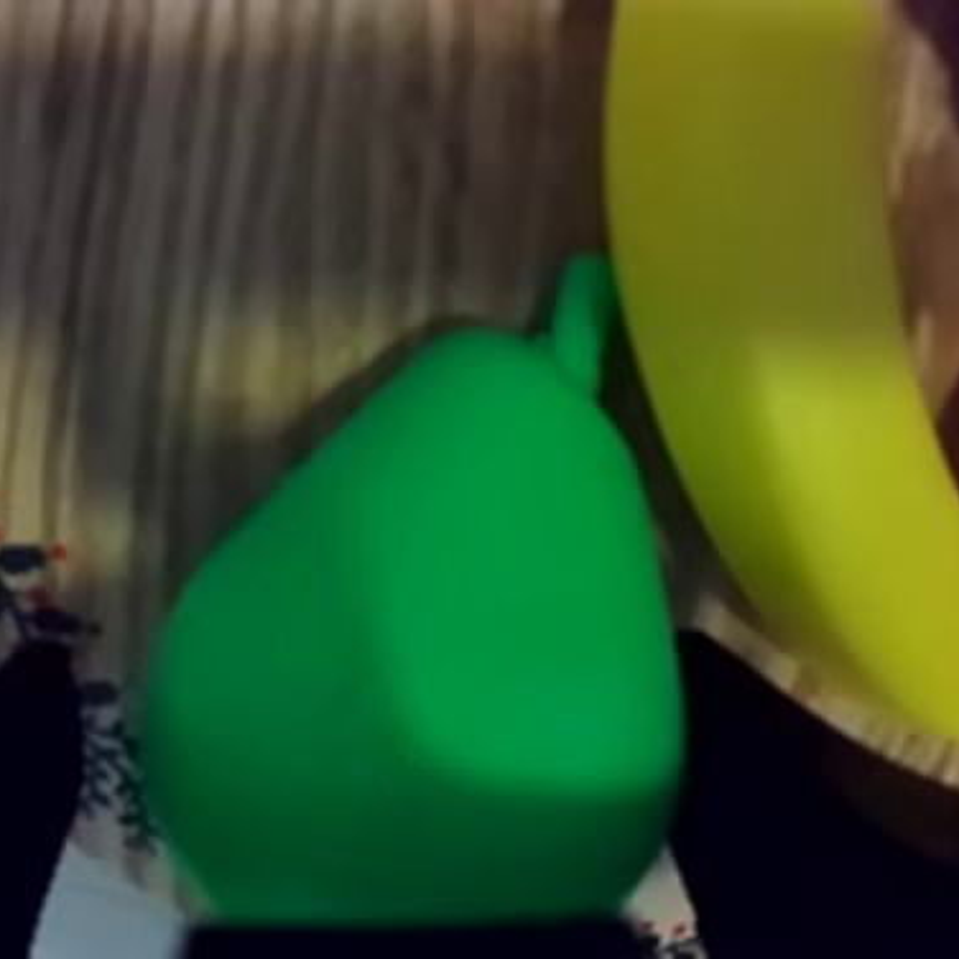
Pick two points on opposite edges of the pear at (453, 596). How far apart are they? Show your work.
Actual span: about 5.7 cm
Edge pixels: (194, 576), (667, 613)
Apparent span = sqrt((667 - 194)^2 + (613 - 576)^2) = 474 px
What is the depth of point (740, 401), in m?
0.106
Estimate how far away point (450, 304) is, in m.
0.137
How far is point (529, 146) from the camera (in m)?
0.128
